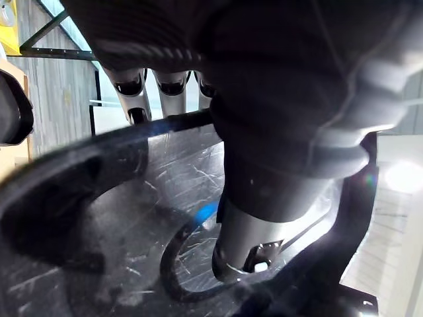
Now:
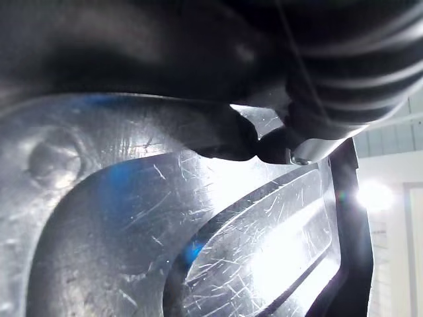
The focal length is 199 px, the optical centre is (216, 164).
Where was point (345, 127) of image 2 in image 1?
moved
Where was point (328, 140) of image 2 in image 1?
moved
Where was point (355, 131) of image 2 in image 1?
moved
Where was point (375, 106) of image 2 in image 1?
moved
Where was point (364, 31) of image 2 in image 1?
on the gripper
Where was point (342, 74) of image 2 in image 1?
on the gripper
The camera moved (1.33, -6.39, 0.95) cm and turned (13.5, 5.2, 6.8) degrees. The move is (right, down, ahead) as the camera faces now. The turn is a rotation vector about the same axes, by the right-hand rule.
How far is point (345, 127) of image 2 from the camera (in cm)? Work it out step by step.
In image 1: it moved, so can't triangulate
Depth ≈ 5.5 cm
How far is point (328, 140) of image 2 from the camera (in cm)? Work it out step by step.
In image 1: it moved, so can't triangulate
Depth ≈ 6.2 cm
